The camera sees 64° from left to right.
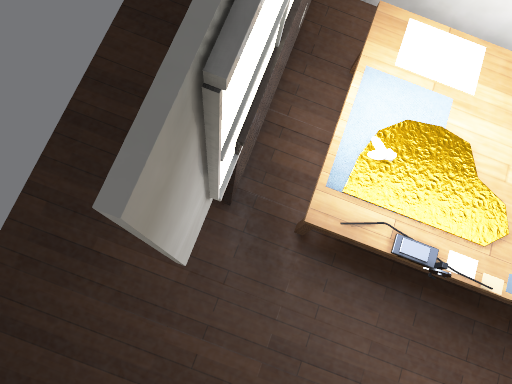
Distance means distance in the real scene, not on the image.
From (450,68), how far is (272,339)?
2.19 metres

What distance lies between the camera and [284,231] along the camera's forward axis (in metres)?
3.08

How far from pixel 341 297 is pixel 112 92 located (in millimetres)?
2335

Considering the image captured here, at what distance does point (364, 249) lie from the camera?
3.10 m

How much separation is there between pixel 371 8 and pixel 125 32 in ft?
6.92

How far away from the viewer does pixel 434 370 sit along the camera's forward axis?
2946 mm

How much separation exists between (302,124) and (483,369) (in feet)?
7.37

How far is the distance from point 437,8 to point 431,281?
2.22 meters

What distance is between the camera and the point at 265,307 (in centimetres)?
293.7

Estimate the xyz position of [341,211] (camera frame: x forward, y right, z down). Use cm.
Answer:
(240.3, 49.9, 11.4)

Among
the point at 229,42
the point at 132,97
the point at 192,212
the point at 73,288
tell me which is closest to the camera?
the point at 229,42

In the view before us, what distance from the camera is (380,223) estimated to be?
2397 millimetres

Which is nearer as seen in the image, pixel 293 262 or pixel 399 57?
pixel 399 57

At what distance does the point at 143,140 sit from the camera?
2.305 ft

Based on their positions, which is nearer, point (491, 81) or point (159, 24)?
point (491, 81)

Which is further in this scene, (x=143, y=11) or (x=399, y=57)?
(x=143, y=11)

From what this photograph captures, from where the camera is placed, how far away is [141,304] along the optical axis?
2864 mm

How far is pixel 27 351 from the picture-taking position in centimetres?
273.0

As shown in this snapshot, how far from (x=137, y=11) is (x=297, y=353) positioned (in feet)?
9.67

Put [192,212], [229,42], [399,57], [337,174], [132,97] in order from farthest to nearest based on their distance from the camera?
[132,97]
[399,57]
[337,174]
[192,212]
[229,42]

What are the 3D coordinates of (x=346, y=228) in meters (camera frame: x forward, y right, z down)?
(2.382, 0.524, 0.211)

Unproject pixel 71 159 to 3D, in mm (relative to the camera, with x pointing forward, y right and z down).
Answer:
(3051, -1368, -241)

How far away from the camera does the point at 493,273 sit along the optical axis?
2.40 m
